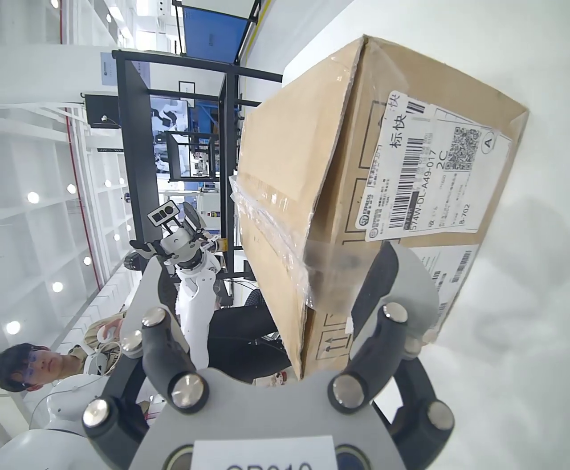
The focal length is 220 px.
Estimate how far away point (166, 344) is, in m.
0.07
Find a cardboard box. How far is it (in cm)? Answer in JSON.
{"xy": [305, 178], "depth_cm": 14.2}
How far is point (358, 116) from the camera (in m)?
0.11
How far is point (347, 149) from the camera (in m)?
0.11
